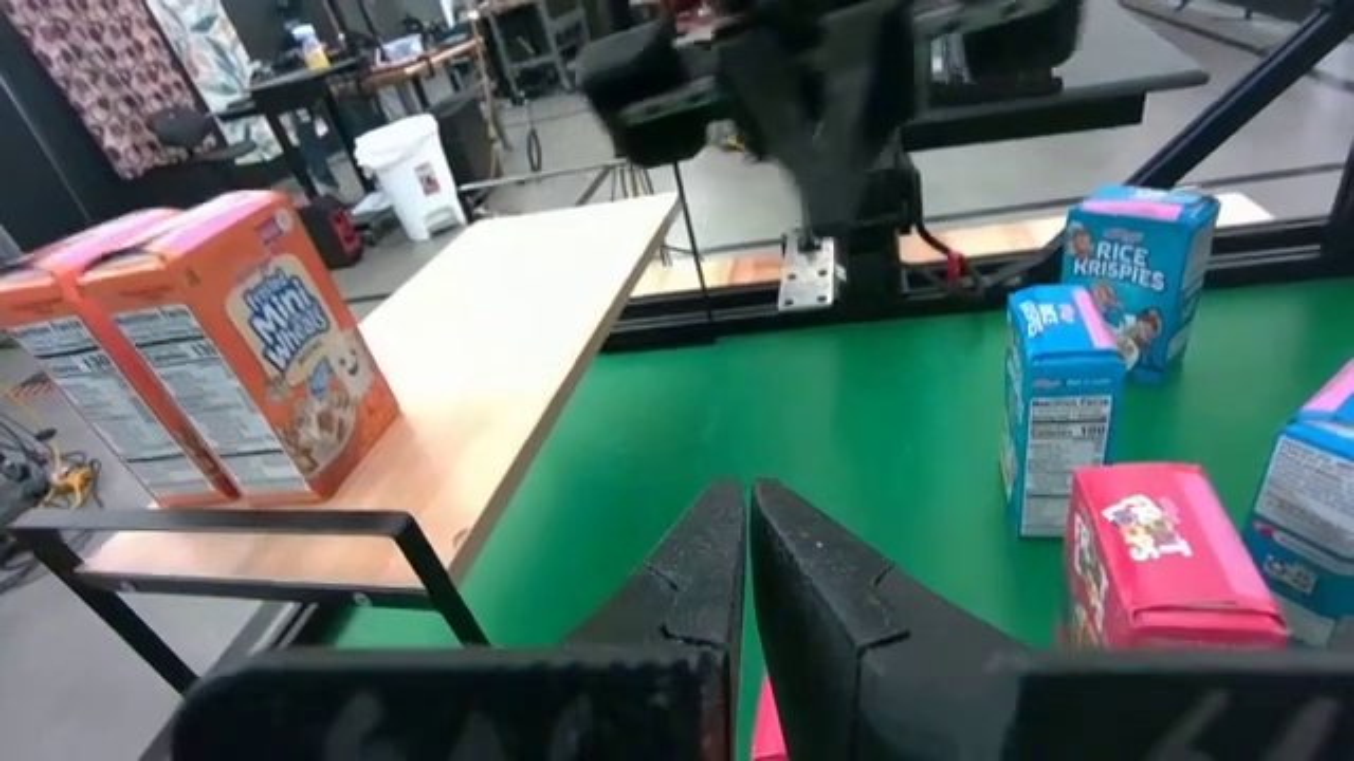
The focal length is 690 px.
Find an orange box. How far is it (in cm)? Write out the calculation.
Position in the image: (223, 299)
Endpoints: (174, 231), (356, 464)
Apparent size = √((356 − 174)² + (464 − 231)²) = 296 px
True size ≈ 12.3 cm
Depth = focal length × true size / apparent size = 690 × 12.3 / 296 = 28.7 cm
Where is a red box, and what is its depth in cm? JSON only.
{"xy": [1168, 590], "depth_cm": 21.1}
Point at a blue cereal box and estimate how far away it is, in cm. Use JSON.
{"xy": [1139, 231], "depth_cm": 42.3}
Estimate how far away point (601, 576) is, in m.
0.438
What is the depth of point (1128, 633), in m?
0.214
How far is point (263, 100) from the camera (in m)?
3.449
